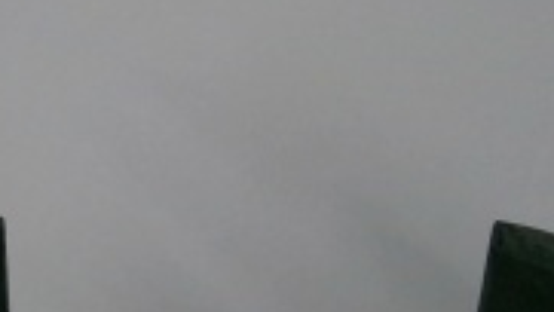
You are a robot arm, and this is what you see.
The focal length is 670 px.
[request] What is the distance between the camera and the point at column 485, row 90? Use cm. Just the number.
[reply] 21.5
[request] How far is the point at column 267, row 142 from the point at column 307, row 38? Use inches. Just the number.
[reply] 1.8
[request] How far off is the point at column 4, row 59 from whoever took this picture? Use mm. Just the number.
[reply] 239
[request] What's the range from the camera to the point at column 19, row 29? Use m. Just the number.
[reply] 0.249
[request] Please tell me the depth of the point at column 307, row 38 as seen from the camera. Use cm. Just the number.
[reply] 23.4
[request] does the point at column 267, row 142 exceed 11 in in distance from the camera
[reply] No
